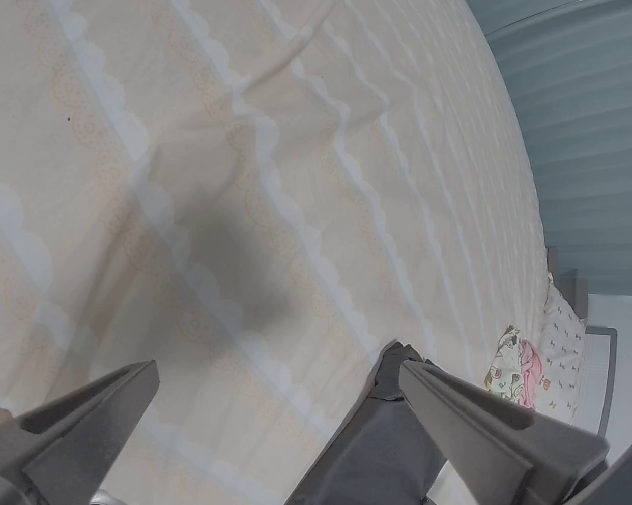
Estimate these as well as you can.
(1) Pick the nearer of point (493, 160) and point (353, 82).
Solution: point (353, 82)
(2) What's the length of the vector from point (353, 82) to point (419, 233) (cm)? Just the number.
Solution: 17.1
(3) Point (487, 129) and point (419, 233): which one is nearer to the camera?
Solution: point (419, 233)
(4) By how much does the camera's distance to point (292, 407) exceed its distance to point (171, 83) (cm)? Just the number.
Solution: 5.4
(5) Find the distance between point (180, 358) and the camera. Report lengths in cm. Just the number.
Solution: 13.2
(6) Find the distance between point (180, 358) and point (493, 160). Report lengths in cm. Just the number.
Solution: 67.0
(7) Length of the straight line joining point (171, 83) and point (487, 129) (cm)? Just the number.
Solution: 64.3
